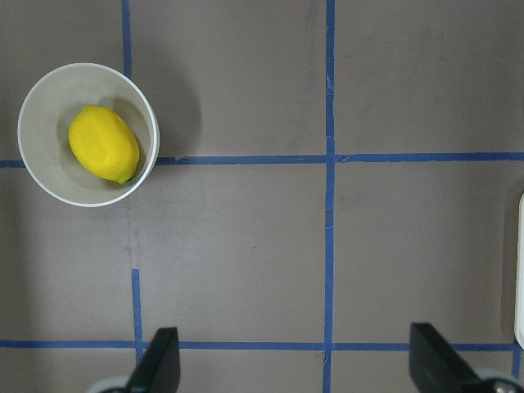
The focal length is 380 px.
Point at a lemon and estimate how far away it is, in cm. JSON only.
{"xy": [102, 142], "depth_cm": 41.0}
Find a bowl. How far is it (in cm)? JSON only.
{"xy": [71, 86], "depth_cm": 41.9}
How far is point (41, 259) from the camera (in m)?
0.488
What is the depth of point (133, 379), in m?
0.105
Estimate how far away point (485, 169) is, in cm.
45.5
